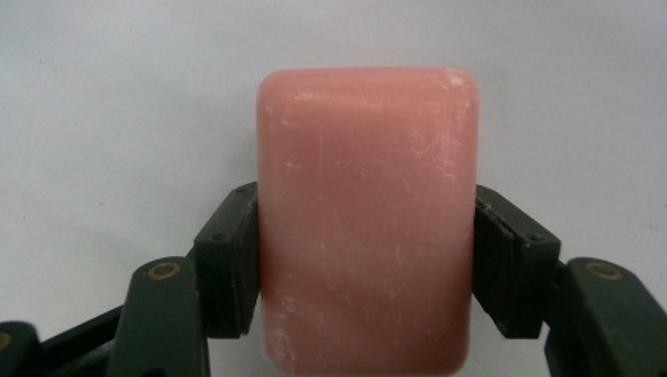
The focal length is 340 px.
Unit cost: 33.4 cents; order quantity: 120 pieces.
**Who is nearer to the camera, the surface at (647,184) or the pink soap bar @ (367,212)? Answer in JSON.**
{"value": "pink soap bar @ (367,212)"}

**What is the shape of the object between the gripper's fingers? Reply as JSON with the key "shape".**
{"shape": "rectangle with rounded corners"}

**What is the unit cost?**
The unit cost is 33.4 cents.

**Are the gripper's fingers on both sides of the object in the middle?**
Yes, on both sides.

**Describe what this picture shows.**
A dark two-fingered gripper is around a pink bar that looks like soap, above a plain whitish surface.

